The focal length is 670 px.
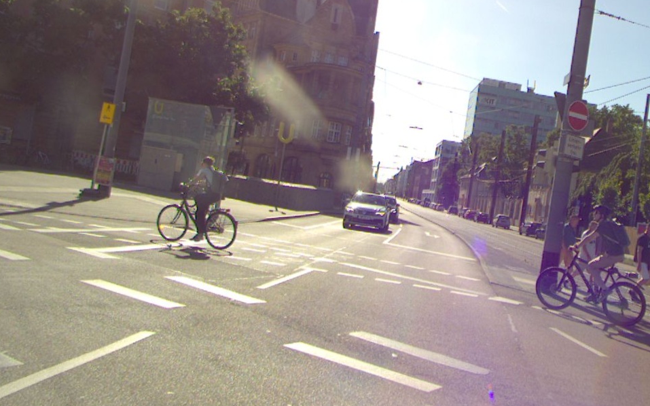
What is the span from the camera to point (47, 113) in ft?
139

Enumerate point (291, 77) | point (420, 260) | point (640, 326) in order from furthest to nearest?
point (291, 77)
point (420, 260)
point (640, 326)

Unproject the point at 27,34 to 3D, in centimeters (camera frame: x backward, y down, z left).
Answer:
(-3939, -886, 1589)

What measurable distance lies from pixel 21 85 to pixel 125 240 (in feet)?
105

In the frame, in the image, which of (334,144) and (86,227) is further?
(334,144)

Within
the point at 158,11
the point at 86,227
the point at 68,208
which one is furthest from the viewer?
the point at 158,11

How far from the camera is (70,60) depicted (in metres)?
40.3

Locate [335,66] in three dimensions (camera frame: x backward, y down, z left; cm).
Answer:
(-6200, -1210, -108)

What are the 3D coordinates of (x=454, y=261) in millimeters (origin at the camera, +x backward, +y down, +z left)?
(-18998, 1608, -3731)

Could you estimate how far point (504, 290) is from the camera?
508 inches

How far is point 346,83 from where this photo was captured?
69.5m

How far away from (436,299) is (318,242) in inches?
379

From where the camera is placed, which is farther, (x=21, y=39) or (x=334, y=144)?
(x=334, y=144)

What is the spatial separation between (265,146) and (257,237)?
169 ft

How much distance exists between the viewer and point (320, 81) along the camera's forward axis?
227 feet

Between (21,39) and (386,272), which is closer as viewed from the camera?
(386,272)

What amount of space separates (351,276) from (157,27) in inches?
1405

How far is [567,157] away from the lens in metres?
13.1

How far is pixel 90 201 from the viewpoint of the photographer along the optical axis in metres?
22.4

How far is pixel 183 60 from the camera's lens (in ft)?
141

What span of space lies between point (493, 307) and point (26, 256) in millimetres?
6698

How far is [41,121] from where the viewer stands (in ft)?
159

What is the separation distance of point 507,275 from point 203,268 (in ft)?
27.2
